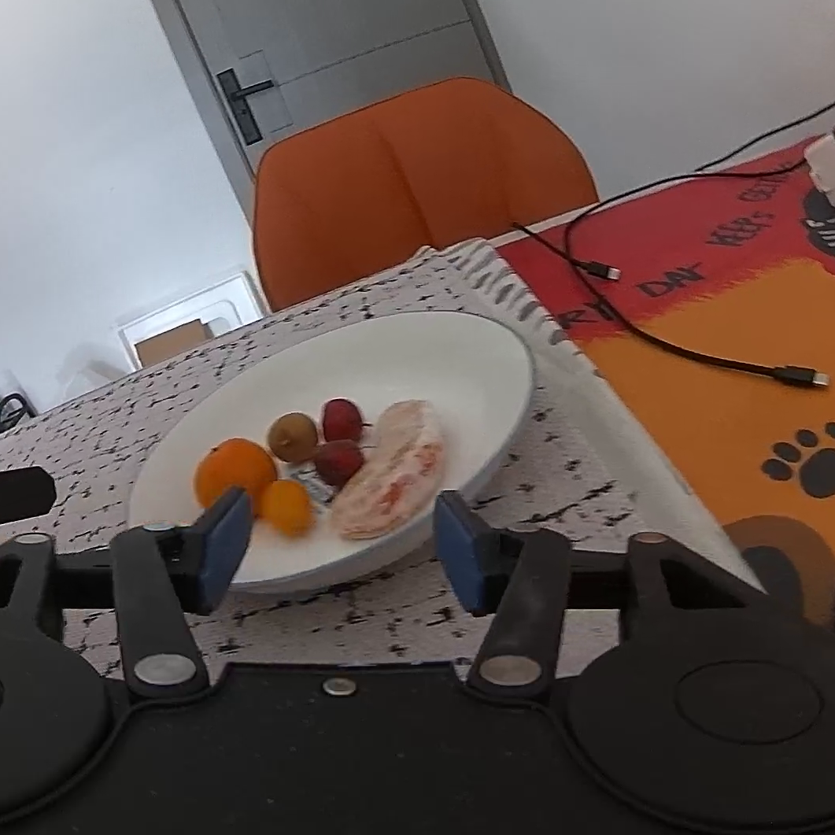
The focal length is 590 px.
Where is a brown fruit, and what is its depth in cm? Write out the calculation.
Location: (292, 435)
Endpoints: (266, 439), (318, 439)
Apparent span = 318 − 266 = 52 px
Real span ≈ 2.7 cm
Distance = focal length × real span ÷ apparent span = 590 × 2.7 ÷ 52 = 30.6 cm
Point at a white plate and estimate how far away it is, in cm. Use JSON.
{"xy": [481, 360], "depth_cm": 28.5}
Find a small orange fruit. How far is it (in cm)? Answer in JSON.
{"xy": [286, 506], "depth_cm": 25.1}
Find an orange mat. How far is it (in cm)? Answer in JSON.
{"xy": [703, 418], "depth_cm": 22.6}
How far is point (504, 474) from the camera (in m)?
0.246
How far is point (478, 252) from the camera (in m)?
0.478
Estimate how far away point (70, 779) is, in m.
0.038
